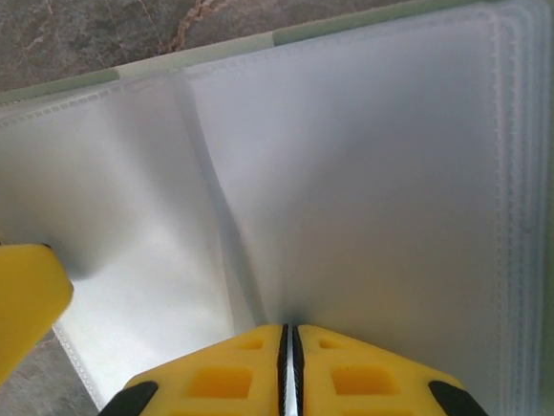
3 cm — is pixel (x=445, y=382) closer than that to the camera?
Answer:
nope
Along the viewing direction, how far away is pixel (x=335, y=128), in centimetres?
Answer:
7.0 cm
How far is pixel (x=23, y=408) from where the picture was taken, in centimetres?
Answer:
20.3 cm
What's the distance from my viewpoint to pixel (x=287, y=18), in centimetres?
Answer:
7.1 cm
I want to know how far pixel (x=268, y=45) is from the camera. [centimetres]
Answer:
7.3 cm
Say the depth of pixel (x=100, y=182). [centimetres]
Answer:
9.4 cm
